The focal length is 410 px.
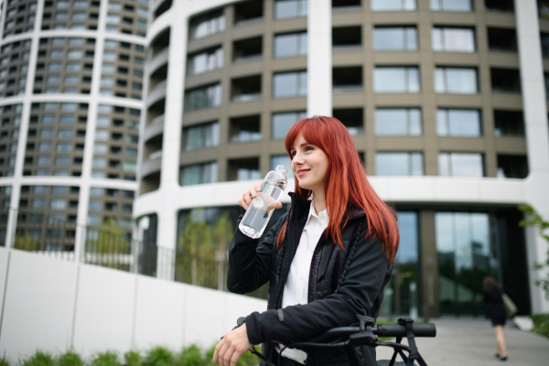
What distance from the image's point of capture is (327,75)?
83.8 ft

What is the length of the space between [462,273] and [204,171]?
17506 mm

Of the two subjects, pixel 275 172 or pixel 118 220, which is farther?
pixel 118 220

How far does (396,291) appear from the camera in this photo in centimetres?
2298

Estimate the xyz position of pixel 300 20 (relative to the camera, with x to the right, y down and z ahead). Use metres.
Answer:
(1.70, -10.62, 26.80)

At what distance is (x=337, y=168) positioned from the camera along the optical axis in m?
1.85

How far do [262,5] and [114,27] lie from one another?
145 ft

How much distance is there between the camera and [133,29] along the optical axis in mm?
65062

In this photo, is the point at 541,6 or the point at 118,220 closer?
the point at 541,6

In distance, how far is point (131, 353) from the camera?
8711 mm

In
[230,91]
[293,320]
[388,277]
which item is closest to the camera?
[293,320]

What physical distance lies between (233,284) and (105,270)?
849 centimetres

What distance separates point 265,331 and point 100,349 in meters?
8.77

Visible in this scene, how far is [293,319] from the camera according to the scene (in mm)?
1479

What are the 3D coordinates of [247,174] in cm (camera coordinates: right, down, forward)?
(-182, -58, 2758)

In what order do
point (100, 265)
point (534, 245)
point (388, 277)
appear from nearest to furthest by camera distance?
point (388, 277)
point (100, 265)
point (534, 245)

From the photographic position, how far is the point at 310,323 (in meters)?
1.49

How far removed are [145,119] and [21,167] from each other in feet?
105

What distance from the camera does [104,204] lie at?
204 ft

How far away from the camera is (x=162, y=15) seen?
31953 mm

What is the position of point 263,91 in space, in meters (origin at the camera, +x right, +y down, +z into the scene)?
(-0.69, -5.95, 26.78)

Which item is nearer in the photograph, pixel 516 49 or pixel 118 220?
pixel 516 49

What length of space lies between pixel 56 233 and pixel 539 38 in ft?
91.9
